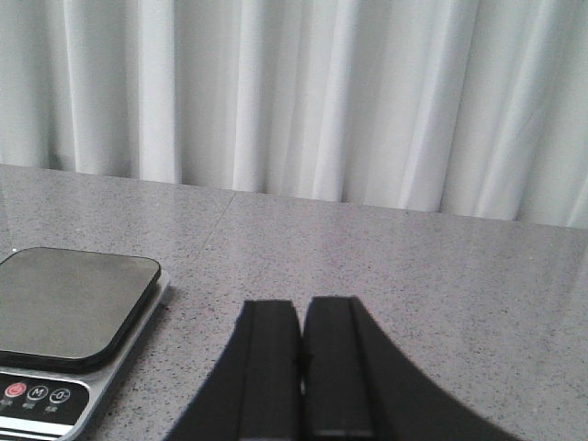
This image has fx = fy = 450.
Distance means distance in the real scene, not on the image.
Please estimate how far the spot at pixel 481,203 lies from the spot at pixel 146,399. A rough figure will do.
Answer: The distance is about 23 in.
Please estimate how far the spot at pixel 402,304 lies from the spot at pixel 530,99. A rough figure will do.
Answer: The distance is about 15 in.
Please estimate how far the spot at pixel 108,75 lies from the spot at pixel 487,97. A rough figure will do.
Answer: The distance is about 23 in.
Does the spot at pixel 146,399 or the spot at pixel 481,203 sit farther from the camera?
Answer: The spot at pixel 481,203 lies farther out.
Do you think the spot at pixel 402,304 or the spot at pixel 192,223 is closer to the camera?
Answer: Going with the spot at pixel 402,304.
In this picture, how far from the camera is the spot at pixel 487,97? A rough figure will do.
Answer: The spot at pixel 487,97 sits about 27 in away.
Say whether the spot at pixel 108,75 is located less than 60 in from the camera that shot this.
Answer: yes
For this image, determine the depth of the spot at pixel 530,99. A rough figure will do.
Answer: The spot at pixel 530,99 sits about 26 in away.
